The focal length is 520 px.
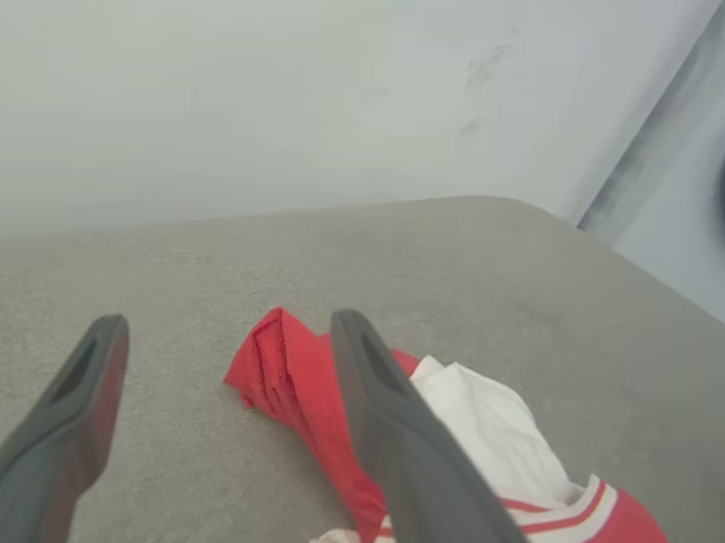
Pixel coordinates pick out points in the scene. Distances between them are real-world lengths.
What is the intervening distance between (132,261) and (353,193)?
1.547 ft

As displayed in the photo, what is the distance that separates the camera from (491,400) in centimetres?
30.6

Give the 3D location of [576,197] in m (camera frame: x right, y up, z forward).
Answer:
(0.449, 0.157, 1.206)

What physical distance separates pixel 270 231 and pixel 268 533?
287mm

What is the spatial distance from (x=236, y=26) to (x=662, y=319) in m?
0.52

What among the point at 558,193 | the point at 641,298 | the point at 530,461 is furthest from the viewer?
the point at 558,193

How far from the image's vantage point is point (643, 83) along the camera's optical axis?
1077 mm

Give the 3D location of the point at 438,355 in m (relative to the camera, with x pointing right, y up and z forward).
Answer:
(0.052, -0.059, 0.374)

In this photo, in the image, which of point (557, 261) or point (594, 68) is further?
point (594, 68)

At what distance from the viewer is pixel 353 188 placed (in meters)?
0.79

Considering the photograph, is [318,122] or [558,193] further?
[558,193]

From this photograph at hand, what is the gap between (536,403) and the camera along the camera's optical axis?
0.37 meters

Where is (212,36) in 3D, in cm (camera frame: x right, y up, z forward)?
(-15.7, 25.1, 53.2)

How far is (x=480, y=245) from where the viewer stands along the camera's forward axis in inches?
21.75

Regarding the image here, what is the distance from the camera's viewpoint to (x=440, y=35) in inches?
28.30

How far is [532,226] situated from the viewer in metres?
0.65

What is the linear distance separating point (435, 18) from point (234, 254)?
0.47m

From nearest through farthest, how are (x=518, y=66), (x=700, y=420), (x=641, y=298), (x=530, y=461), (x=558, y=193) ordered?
(x=530, y=461), (x=700, y=420), (x=641, y=298), (x=518, y=66), (x=558, y=193)

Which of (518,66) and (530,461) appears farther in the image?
(518,66)

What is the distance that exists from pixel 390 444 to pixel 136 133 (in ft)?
1.82

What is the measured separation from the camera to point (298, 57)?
609mm

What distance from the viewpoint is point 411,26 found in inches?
26.91

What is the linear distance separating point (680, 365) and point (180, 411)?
42.4 cm
